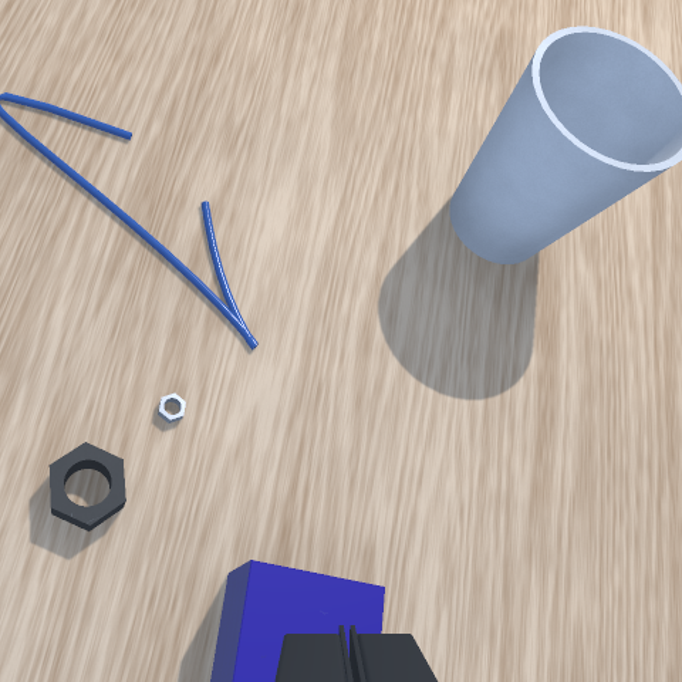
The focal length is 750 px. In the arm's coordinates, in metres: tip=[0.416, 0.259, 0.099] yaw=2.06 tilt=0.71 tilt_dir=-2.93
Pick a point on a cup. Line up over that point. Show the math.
Cup: pixel (549, 165)
Where the gripper would land if lowered vertically: (169, 667)
Error right in the picture: about 0.129 m
Error up in the picture: about 0.176 m
Picture right, in the arm's axes = (cos(yaw), sin(yaw)) = (cos(2.06), sin(2.06)) = (-0.470, 0.883)
Picture up, in the arm's axes = (-sin(yaw), cos(yaw)) = (-0.883, -0.470)
Move = error right * picture right + error up * picture up = 0.129 * (-0.470, 0.883) + 0.176 * (-0.883, -0.470) = (-0.216, 0.031) m
Target = tip + move = (0.416, 0.259) + (-0.216, 0.031) = (0.200, 0.290) m
Length of the move = sqrt((-0.216)^2 + 0.031^2) = 0.218 m
Already lined up (within 0.02 m)? 0.218 >= 0.02, so no
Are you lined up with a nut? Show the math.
Nut: pixel (81, 462)
Where the gripper would land if lowered vertically: (169, 667)
Error right in the picture: about -0.036 m
Error up in the picture: about 0.067 m
Picture right, in the arm's axes = (cos(yaw), sin(yaw)) = (cos(2.06), sin(2.06)) = (-0.470, 0.883)
Picture up, in the arm's axes = (-sin(yaw), cos(yaw)) = (-0.883, -0.470)
Move = error right * picture right + error up * picture up = -0.036 * (-0.470, 0.883) + 0.067 * (-0.883, -0.470) = (-0.042, -0.063) m
Target = tip + move = (0.416, 0.259) + (-0.042, -0.063) = (0.374, 0.196) m
Length of the move = sqrt((-0.042)^2 + (-0.063)^2) = 0.076 m
Lined up (within 0.02 m)? 0.076 >= 0.02, so no
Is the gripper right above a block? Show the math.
Block: pixel (282, 610)
Where the gripper would land if lowered vertically: (169, 667)
Error right in the picture: about 0.030 m
Error up in the picture: about 0.017 m
Picture right, in the arm's axes = (cos(yaw), sin(yaw)) = (cos(2.06), sin(2.06)) = (-0.470, 0.883)
Picture up, in the arm's axes = (-sin(yaw), cos(yaw)) = (-0.883, -0.470)
Move = error right * picture right + error up * picture up = 0.030 * (-0.470, 0.883) + 0.017 * (-0.883, -0.470) = (-0.029, 0.018) m
Target = tip + move = (0.416, 0.259) + (-0.029, 0.018) = (0.387, 0.277) m
Length of the move = sqrt((-0.029)^2 + 0.018^2) = 0.034 m
Lined up (within 0.02 m)? 0.034 >= 0.02, so no
